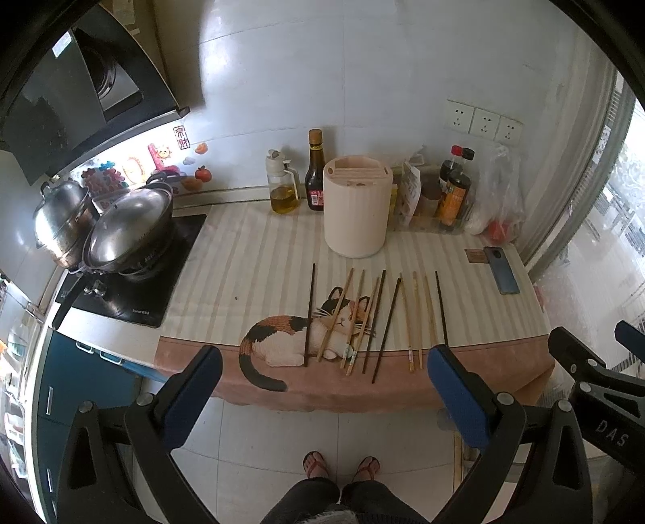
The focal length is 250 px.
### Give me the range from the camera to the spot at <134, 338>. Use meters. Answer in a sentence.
I'd say 0.411 m.

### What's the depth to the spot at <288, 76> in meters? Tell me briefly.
0.394 m or so.

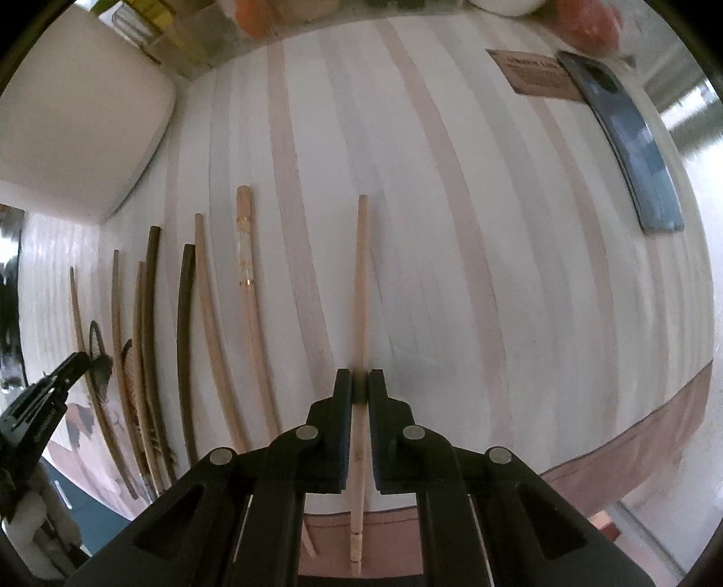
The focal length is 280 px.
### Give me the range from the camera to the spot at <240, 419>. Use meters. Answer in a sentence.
I'd say 0.136 m.

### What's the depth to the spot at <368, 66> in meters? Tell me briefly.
0.128 m or so.

